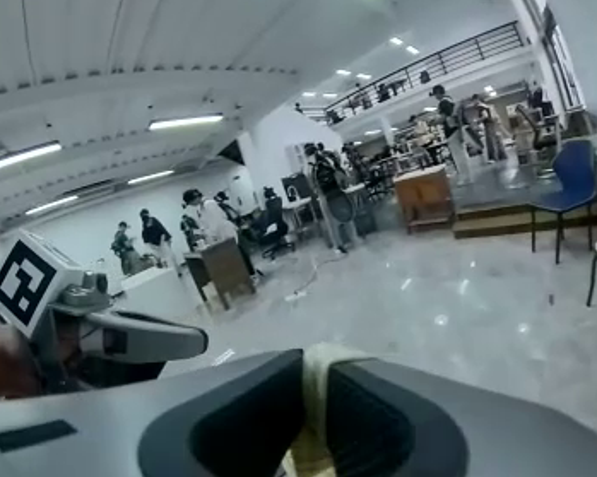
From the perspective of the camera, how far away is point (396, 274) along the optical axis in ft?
7.788

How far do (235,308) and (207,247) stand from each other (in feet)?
2.560

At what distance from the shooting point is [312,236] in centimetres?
511.5

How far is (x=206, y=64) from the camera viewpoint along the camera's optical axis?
2843mm

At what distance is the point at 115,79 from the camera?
2.272 m

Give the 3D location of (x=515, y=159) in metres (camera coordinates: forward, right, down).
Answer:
(3.438, 3.641, -1.311)

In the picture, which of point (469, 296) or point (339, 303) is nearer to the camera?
point (469, 296)

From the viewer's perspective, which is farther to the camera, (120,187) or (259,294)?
(120,187)

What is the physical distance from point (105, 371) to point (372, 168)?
4746mm

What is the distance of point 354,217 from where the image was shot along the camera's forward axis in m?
3.862

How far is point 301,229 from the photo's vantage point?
503.8 centimetres

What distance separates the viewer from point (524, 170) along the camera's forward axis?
299.4 centimetres

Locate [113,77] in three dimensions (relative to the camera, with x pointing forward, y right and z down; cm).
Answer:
(226.1, -206.5, -174.5)

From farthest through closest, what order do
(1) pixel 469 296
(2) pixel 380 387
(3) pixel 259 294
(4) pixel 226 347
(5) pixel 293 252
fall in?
(5) pixel 293 252 → (3) pixel 259 294 → (4) pixel 226 347 → (1) pixel 469 296 → (2) pixel 380 387

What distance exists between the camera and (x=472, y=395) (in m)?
0.059

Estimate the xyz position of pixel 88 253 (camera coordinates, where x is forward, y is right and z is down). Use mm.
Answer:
(4308, -4069, 322)

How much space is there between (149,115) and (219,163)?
75.69 inches

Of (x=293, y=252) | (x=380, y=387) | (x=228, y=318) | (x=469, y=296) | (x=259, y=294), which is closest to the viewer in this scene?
(x=380, y=387)

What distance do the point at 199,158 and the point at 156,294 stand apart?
293.0 centimetres

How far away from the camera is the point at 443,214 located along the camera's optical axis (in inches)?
115.80

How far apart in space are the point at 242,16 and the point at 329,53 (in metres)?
1.595

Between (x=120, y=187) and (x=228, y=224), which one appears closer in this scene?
(x=228, y=224)

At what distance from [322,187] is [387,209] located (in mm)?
1297
